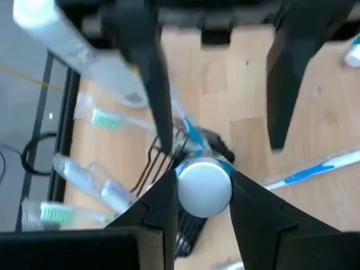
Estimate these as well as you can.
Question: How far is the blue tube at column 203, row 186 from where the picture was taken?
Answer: Its depth is about 92 mm.

